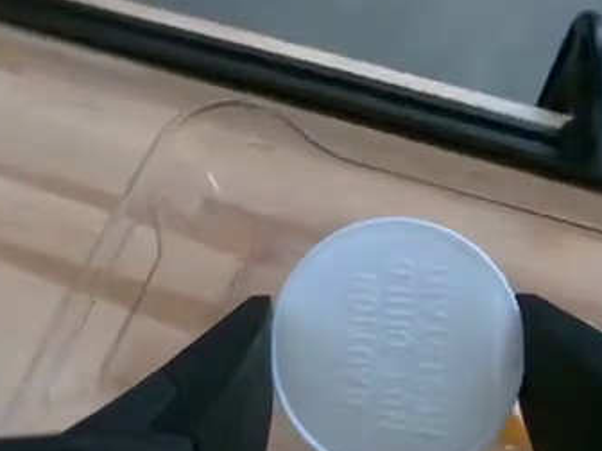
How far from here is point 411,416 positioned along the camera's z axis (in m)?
0.10

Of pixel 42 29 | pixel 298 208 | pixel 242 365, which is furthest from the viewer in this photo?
pixel 42 29

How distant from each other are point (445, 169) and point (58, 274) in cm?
21.2

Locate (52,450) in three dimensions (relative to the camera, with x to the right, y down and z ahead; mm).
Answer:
(-17, 15, 41)

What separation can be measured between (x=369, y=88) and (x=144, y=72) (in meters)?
0.14

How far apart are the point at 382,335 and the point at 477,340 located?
0.63 inches

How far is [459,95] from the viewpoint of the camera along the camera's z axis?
0.32m

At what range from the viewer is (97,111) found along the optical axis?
35.2 centimetres

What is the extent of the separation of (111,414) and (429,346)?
53 mm

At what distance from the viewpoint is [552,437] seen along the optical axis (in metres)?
0.09

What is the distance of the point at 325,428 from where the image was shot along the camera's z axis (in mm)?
97

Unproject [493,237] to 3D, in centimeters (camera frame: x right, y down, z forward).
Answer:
(10.0, 0.6, 29.2)

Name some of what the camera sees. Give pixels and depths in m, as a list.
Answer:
- white cap [398, 346]: 0.098 m

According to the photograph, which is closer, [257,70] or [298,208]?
[298,208]

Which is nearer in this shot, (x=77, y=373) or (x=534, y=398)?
(x=534, y=398)

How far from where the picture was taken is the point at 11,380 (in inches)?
11.42

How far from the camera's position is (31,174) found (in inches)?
13.32

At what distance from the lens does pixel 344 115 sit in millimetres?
333
